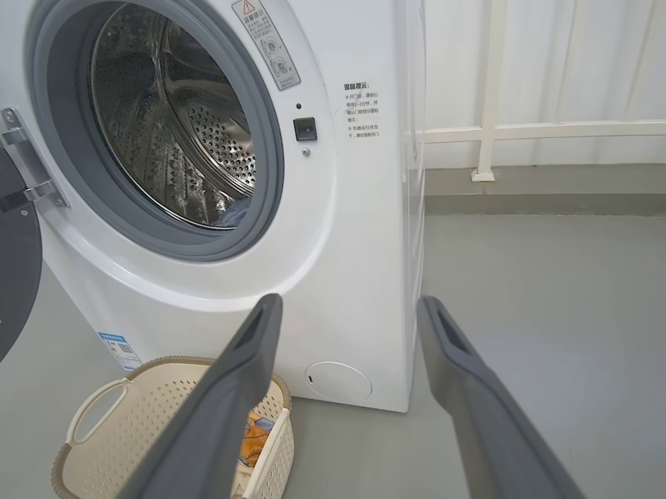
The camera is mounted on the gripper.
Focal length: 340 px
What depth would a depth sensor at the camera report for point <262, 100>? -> Approx. 32.7 centimeters
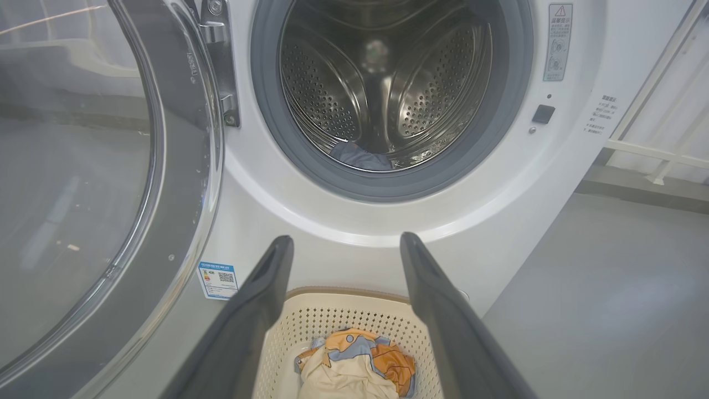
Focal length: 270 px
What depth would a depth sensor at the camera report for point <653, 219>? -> Approx. 111.6 centimeters
